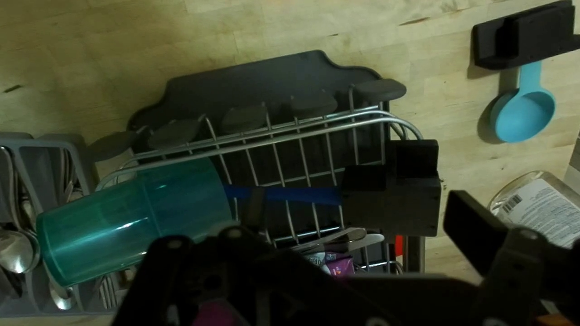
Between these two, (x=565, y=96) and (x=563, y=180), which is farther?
(x=563, y=180)

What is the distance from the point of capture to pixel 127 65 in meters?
0.366

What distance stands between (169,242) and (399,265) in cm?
45.7

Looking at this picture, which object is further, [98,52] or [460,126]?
[460,126]

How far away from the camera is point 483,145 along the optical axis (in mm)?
464

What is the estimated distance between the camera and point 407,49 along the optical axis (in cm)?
38.2

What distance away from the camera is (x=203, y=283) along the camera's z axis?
113mm

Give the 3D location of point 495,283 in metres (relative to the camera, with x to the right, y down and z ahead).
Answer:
(0.051, 0.030, 0.084)

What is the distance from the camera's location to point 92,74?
36.8 centimetres

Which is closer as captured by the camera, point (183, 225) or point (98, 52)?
point (183, 225)

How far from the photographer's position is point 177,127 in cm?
30.8

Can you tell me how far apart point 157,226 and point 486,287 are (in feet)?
0.836

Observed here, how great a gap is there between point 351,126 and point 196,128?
142 millimetres

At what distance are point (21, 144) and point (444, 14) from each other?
19.16 inches

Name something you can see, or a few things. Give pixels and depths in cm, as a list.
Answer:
- light blue scoop (523, 115): 42.1 cm

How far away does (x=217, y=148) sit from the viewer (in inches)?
13.39

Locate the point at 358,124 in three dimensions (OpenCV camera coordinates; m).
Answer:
(0.061, -0.037, 0.311)

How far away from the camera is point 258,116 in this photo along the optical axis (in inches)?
11.43
